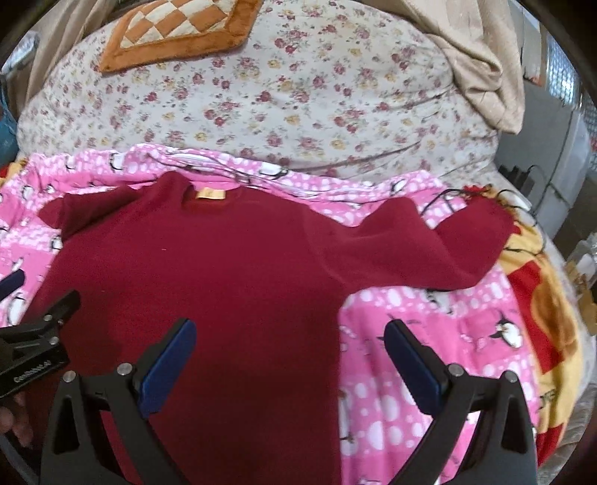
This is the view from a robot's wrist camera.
Say the depth of the surface at (276, 108). Measure in centimetres. No need to be exact. Leave out the unit.
38
How far away does the surface at (272, 432) sit from the point where this was shot (centimetres)? No need to be exact. Leave out the unit.
12
Which of the surface at (108, 171) and the surface at (115, 265) is at the front, depth-wise?
surface at (115, 265)
How far apart, point to point, are the surface at (274, 89) and the surface at (108, 171) (centimetres)? No need to be exact. Leave out the unit.
37
How far is the surface at (274, 89) from where the picture was taken (centimetres)? No need to be exact. Leave out the unit.
36
which of the surface at (259, 281) and the surface at (177, 205) does the camera see from farther away
surface at (177, 205)
